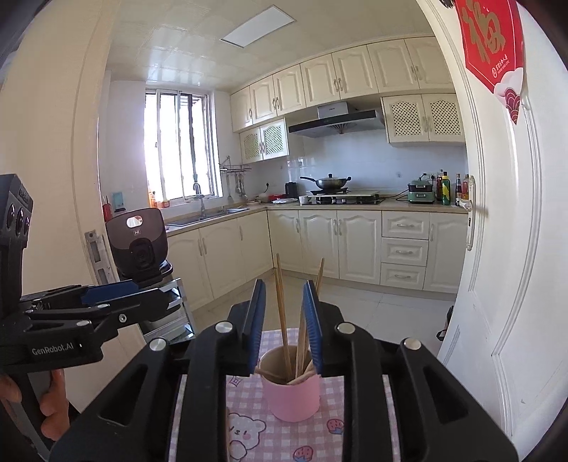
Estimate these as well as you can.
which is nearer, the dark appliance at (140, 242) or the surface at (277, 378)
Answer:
The surface at (277, 378).
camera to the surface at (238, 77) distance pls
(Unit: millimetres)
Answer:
Roughly 2036 millimetres.
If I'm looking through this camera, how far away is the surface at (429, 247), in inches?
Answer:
Roughly 56.2 inches.
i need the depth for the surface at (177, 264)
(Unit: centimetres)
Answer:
Roughly 152.4 centimetres.
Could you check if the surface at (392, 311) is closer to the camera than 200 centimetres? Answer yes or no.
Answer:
Yes.
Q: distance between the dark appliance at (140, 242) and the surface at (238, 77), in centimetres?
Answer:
Roughly 222.4 centimetres.
